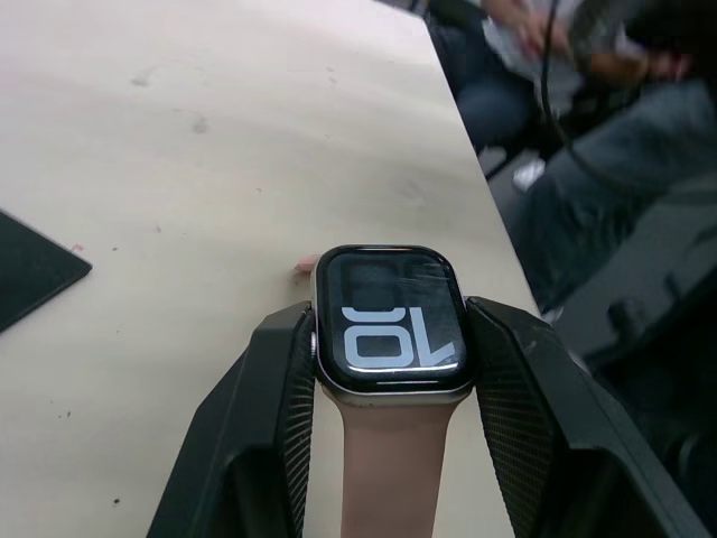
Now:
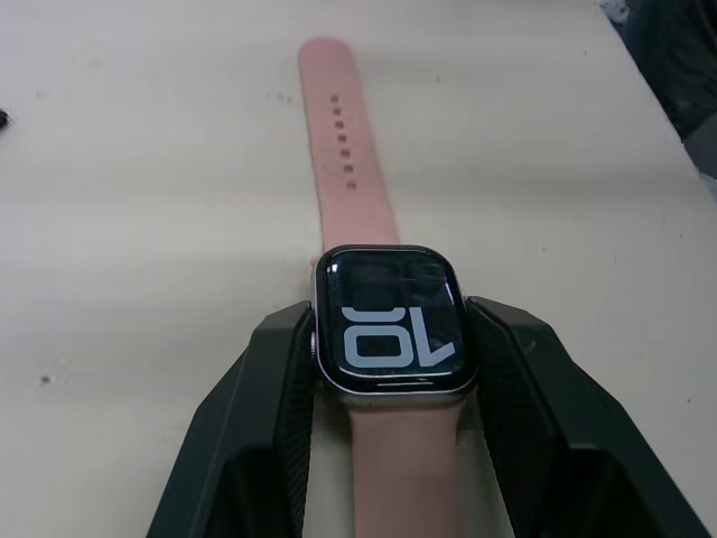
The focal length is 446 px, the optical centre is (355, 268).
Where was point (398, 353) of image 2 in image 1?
moved
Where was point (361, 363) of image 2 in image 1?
moved
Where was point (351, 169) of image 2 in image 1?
hidden
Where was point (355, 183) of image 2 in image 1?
hidden
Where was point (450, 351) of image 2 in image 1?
moved
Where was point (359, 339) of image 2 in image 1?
moved
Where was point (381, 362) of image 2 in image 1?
moved
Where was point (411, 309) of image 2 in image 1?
moved
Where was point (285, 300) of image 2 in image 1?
hidden
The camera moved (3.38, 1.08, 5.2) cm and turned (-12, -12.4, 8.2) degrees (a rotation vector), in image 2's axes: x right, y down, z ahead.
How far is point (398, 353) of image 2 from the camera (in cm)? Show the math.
In image 1: it moved, so can't triangulate
Depth by eye ~ 8.7 cm
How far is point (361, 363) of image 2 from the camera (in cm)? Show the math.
In image 1: it moved, so can't triangulate
Depth by eye ~ 8.5 cm
